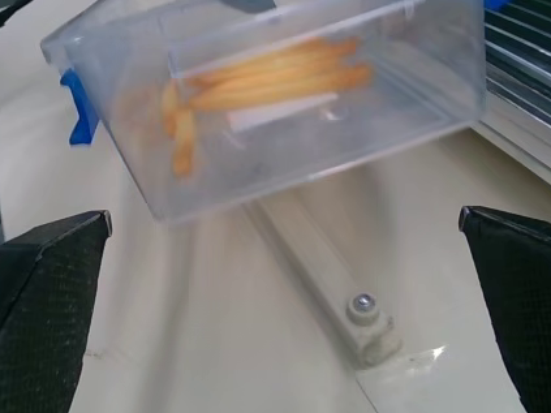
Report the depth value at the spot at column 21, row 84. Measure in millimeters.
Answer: 467 mm
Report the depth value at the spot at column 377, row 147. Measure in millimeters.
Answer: 223 mm
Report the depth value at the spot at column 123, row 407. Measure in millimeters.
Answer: 234 mm
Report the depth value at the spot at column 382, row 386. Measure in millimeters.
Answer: 218 mm
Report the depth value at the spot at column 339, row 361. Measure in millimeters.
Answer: 228 mm
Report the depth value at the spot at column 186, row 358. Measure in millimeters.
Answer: 244 mm
